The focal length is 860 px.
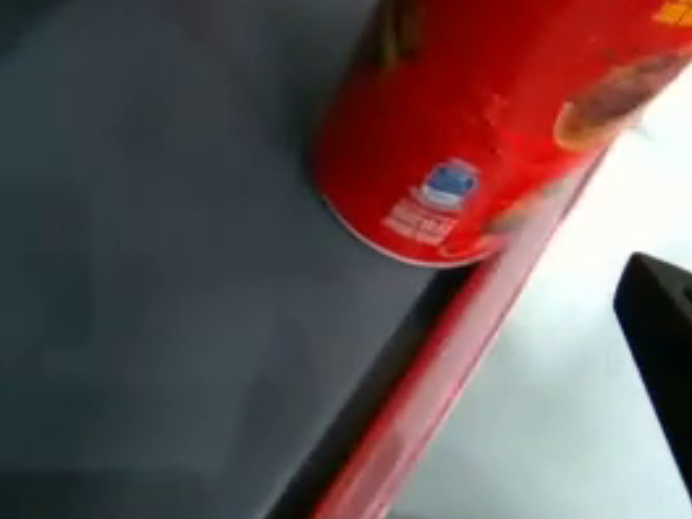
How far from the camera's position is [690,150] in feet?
5.511

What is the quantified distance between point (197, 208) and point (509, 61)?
94mm

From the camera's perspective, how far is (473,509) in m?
1.280

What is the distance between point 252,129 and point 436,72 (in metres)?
0.075

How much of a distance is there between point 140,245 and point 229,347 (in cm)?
3.7

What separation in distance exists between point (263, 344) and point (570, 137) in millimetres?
88

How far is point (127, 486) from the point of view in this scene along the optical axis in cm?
19.5

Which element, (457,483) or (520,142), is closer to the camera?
(520,142)

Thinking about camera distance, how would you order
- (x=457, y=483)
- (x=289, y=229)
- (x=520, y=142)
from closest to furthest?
(x=520, y=142) → (x=289, y=229) → (x=457, y=483)

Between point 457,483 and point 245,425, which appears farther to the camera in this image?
point 457,483

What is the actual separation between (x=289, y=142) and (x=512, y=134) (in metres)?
0.077

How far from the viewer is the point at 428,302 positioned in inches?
9.49

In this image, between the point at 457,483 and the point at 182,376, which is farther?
the point at 457,483

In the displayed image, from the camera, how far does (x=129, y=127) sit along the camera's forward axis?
239 mm

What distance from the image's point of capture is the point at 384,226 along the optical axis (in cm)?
23.3

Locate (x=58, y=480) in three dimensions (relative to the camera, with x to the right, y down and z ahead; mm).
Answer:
(-68, 52, 192)

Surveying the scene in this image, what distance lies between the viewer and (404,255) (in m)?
0.240

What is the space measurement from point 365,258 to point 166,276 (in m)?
0.055

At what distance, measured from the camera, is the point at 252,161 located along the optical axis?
0.244 metres

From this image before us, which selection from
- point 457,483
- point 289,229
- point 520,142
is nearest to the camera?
point 520,142

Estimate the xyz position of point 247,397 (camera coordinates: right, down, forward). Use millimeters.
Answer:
(-25, 35, 212)

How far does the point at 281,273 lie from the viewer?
0.757ft

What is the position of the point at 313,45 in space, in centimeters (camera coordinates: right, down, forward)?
(-1.1, -6.4, 26.7)
